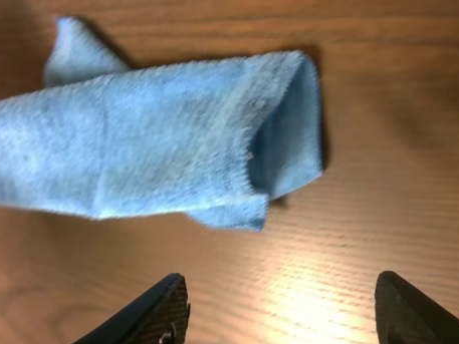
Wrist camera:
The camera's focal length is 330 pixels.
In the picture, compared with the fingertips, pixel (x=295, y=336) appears lower.
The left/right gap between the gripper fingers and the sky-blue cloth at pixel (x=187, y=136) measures 6cm left.
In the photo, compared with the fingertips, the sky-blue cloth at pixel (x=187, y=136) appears higher.
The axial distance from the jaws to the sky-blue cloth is 13cm.
